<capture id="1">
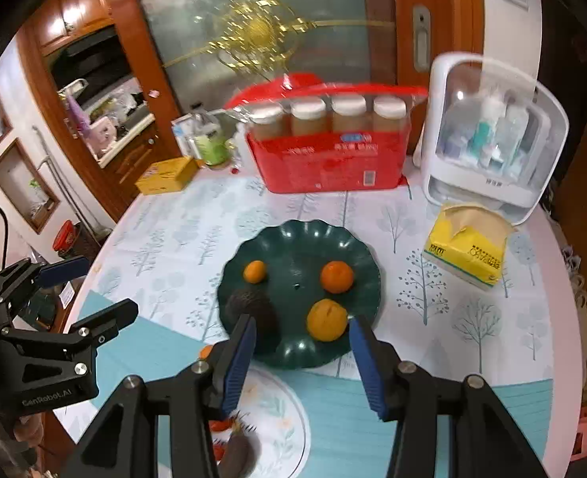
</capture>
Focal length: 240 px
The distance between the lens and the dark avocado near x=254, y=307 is 11.6 inches.
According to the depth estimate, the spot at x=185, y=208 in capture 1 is 21.4 inches from the camera.
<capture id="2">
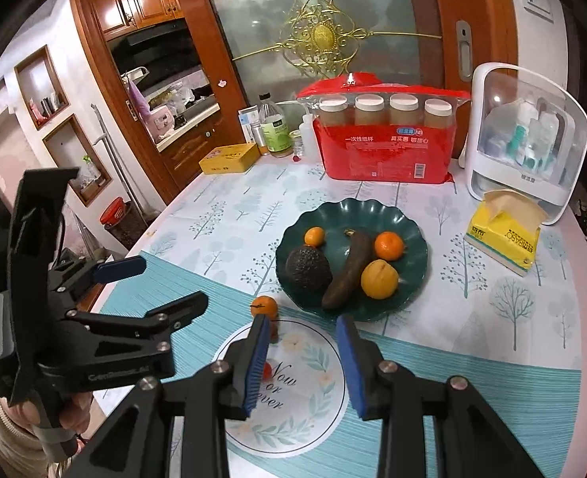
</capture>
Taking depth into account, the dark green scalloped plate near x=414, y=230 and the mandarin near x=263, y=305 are 10.5 inches apart.
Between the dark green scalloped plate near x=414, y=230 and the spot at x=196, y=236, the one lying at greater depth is the spot at x=196, y=236.
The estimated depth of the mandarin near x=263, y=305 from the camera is 12.9 inches.
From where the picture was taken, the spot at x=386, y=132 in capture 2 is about 15.8 inches away.
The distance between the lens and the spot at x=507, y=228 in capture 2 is 10.7 inches.
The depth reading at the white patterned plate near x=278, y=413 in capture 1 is 9.9 inches.
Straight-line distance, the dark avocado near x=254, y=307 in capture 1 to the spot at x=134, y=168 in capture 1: 58.8 inches.
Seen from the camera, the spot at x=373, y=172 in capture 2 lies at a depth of 19.3 inches.
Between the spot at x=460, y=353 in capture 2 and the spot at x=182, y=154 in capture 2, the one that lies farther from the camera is the spot at x=182, y=154 in capture 2.
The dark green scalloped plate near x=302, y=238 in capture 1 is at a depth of 16.0 inches.
